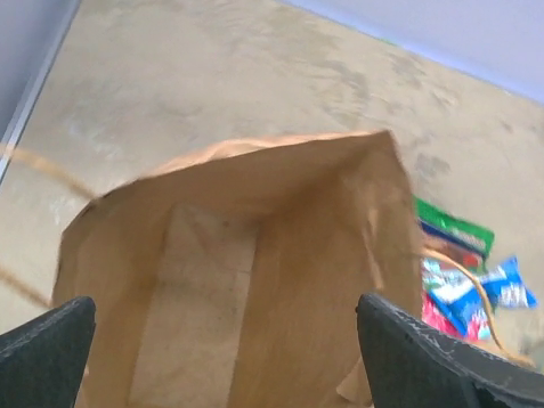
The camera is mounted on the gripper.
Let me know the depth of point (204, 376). Somewhere near 20.5 inches.
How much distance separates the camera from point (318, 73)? About 27.5 inches from the camera.
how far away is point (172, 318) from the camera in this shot 20.8 inches from the camera.
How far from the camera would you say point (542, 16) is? 26.6 inches.
